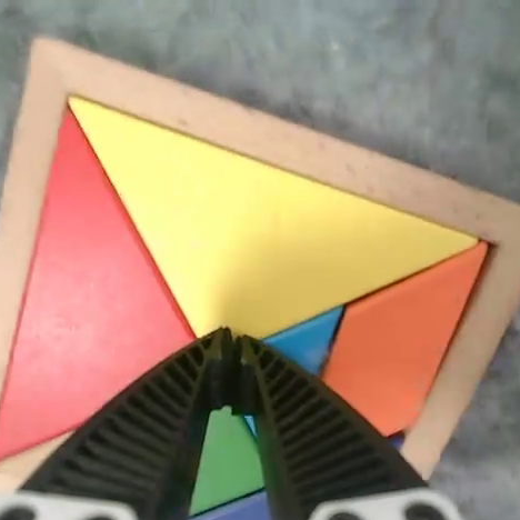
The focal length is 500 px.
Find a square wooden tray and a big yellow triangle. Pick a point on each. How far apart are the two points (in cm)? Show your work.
Square wooden tray: pixel (296, 139), depth ≈ 11.1 cm
Big yellow triangle: pixel (239, 235), depth ≈ 11.6 cm
Gap in the image plane ≈ 2.4 cm
Depth gap = 11.6 - 11.1 = 0.5 cm
Total distance = √(gap in the image plane² + depth gap²) = √(2.4² + 0.5²) = 2.5 cm
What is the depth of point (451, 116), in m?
0.114
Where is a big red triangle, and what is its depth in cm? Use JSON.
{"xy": [89, 300], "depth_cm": 12.1}
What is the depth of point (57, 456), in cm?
8.4
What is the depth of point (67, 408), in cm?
13.0
